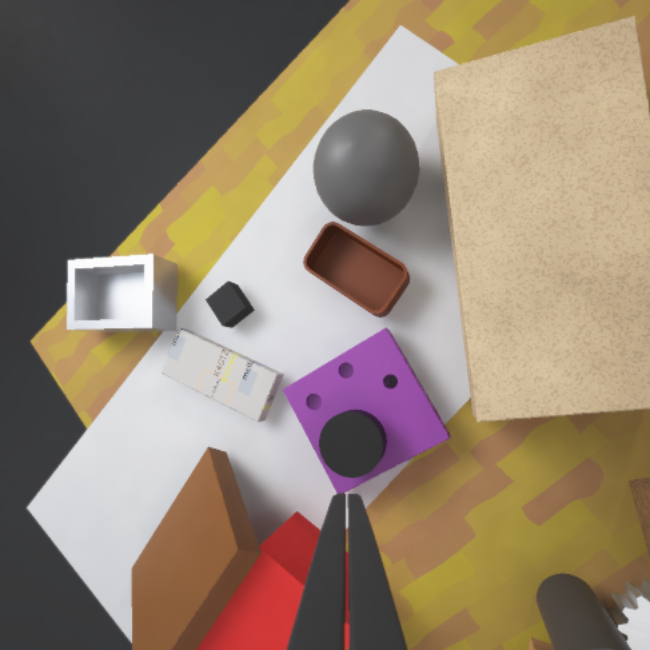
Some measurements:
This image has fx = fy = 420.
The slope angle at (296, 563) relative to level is 90 degrees.
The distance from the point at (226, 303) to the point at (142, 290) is 0.081 metres.
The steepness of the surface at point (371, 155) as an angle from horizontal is 21 degrees.
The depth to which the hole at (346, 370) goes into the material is 0.005 metres.
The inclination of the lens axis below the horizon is 72 degrees.
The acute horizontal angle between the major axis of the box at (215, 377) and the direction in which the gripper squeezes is 23 degrees.
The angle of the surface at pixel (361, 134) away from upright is 79 degrees.
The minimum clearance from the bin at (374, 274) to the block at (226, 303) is 0.053 metres.
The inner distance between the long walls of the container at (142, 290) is 0.041 metres.
